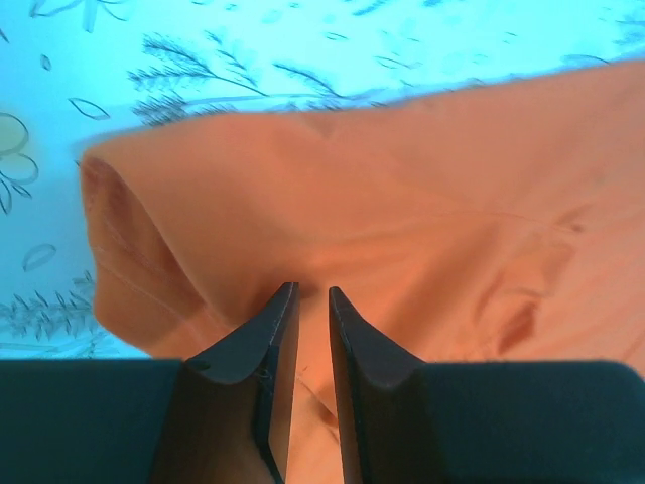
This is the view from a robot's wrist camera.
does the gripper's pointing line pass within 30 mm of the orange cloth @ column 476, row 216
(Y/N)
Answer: N
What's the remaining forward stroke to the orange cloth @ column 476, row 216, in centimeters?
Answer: 5.6 cm
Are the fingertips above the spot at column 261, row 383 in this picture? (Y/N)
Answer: Y
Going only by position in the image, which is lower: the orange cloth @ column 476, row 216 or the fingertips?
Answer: the fingertips
